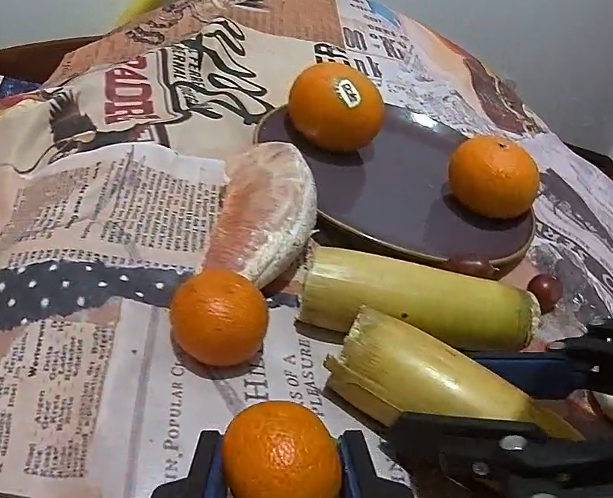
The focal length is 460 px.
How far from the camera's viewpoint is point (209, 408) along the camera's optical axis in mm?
151

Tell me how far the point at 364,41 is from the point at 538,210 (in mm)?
368

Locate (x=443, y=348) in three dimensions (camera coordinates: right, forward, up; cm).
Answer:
(5.1, 16.2, -3.5)

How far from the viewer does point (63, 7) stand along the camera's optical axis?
3.874 feet

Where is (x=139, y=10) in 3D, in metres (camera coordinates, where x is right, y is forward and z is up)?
(-0.503, 1.249, 0.774)

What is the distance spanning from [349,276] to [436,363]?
2.07 inches

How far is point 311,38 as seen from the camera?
541mm

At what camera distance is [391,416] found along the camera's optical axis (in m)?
0.155

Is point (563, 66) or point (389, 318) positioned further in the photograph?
point (563, 66)

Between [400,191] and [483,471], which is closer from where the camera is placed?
[483,471]

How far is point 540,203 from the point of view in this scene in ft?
1.118

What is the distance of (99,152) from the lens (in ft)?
0.827

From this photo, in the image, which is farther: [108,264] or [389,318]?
[108,264]

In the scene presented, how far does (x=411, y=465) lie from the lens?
14.8 centimetres

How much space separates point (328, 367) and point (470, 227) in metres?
0.164

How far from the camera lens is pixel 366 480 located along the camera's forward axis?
0.089 meters

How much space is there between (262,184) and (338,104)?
9.8cm

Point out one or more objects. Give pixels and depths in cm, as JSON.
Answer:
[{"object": "newspaper-print cloth", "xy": [0, 371], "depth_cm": 14.7}, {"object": "small mandarin", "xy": [282, 477], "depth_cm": 8.9}]
